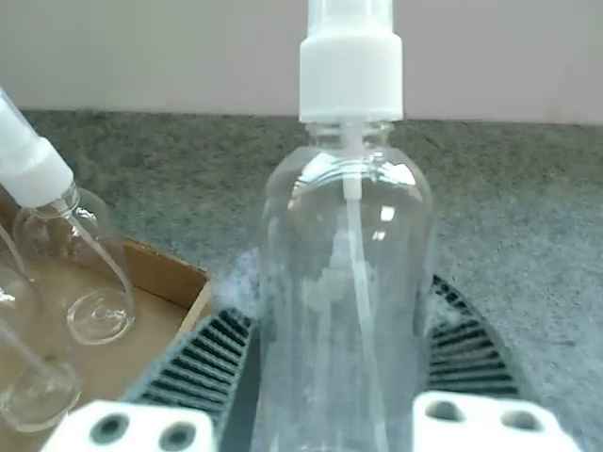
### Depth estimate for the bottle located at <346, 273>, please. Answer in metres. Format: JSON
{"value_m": 0.084}

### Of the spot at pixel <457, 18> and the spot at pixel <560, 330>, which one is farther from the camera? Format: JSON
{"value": "spot at pixel <457, 18>"}

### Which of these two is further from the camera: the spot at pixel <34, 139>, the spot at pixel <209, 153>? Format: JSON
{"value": "spot at pixel <209, 153>"}

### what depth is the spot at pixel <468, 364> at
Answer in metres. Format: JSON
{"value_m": 0.084}

